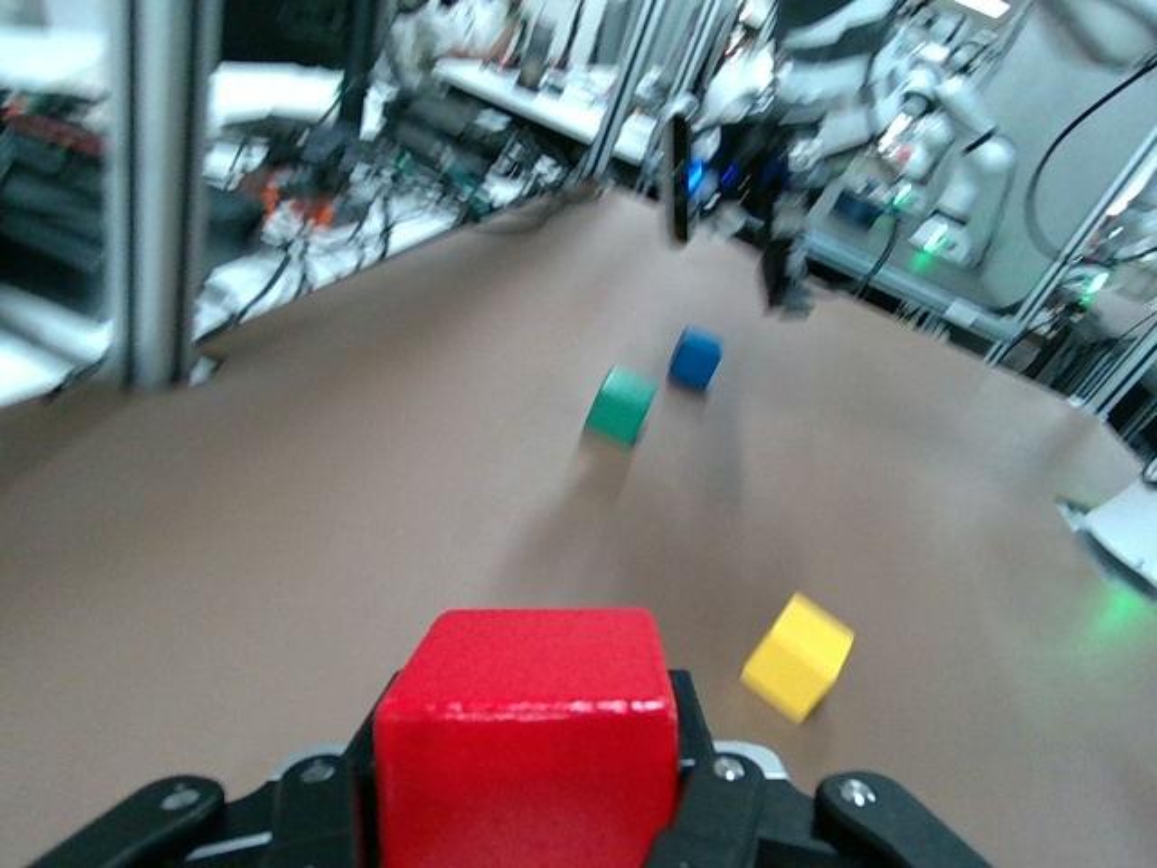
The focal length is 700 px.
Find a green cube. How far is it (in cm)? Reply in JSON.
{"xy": [624, 398], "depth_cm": 64.9}
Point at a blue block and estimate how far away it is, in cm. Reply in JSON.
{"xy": [696, 357], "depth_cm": 81.8}
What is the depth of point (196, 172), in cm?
44.2
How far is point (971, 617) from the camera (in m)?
0.644
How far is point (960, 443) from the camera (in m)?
1.032
